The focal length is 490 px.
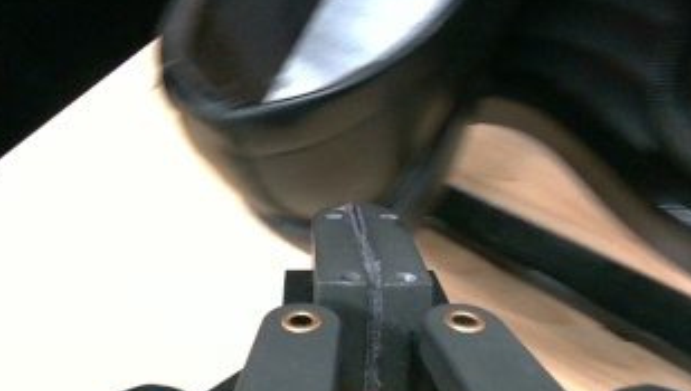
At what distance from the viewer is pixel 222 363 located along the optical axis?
0.872 feet

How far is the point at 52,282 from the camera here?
334 mm

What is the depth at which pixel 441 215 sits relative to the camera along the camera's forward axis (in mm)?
279

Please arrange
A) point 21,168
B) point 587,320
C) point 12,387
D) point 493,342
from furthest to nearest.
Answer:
point 21,168, point 12,387, point 587,320, point 493,342

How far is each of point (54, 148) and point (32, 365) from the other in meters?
0.220

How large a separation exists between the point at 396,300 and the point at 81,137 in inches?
17.36

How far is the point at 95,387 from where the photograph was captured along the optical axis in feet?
0.901

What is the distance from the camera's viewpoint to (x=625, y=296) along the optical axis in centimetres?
23.0

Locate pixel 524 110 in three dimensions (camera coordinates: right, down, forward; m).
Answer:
(0.066, -0.031, 0.188)

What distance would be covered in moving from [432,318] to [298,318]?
0.069 feet

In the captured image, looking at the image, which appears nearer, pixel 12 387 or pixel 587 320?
pixel 587 320

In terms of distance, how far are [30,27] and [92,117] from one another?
0.354 m

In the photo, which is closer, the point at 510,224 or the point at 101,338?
the point at 510,224

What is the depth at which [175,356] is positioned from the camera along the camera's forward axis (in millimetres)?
275

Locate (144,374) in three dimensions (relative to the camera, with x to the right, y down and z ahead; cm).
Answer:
(-11.9, 10.5, 27.3)

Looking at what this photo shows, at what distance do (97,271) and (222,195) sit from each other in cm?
10.3

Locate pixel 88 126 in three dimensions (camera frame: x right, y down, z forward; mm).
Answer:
(-243, -65, 445)

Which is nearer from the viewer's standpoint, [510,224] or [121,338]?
[510,224]

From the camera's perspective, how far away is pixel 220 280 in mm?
301

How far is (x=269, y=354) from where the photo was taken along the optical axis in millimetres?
65

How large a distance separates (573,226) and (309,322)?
234 millimetres

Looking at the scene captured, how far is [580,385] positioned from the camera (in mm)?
221

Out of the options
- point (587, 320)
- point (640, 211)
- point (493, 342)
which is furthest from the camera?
point (587, 320)
